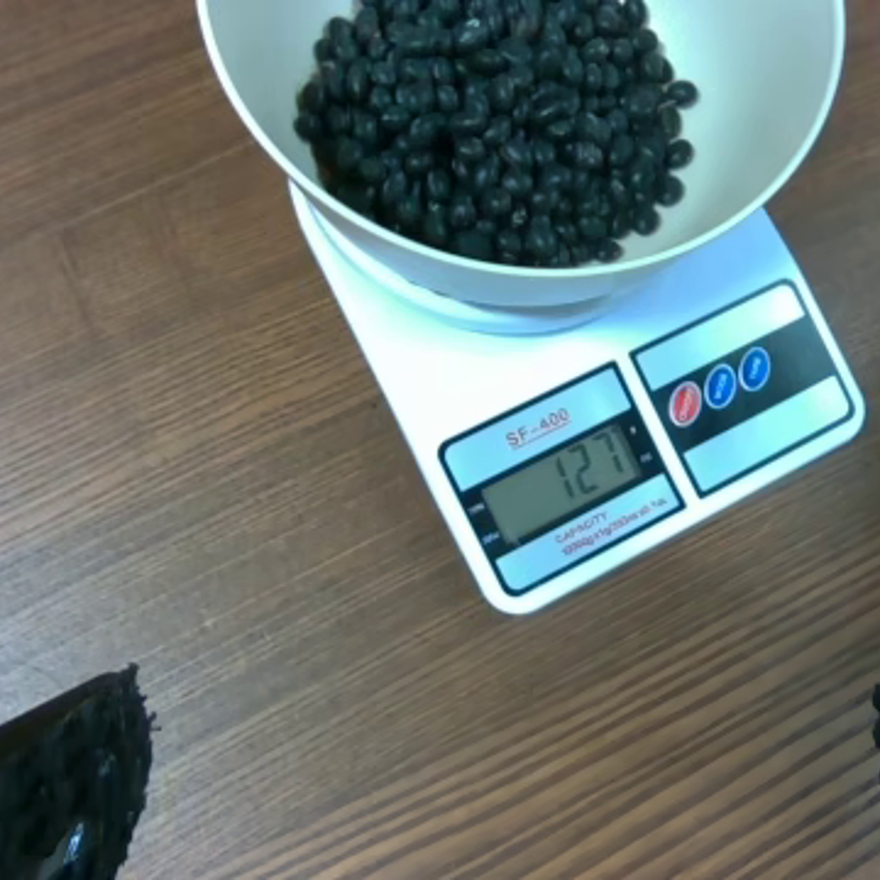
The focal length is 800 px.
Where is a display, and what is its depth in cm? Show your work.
Pixel: (590, 468)
Edge pixels: (495, 517), (629, 451)
Size in the image = √((629 − 495)² + (517 − 451)²) = 149 px
Actual size ≈ 5.0 cm
Distance from the camera = focal length × actual size ÷ size in the image = 800 × 5.0 ÷ 149 = 26.8 cm
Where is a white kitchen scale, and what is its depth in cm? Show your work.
Pixel: (600, 419)
Edge pixels: (395, 409), (769, 222)
Size in the image = √((769 − 395)² + (409 − 222)²) = 418 px
Actual size ≈ 14.9 cm
Distance from the camera = focal length × actual size ÷ size in the image = 800 × 14.9 ÷ 418 = 28.5 cm
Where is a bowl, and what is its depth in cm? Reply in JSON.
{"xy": [754, 47], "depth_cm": 24.6}
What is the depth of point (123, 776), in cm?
8.9
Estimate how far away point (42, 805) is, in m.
0.07
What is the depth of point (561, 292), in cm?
20.4
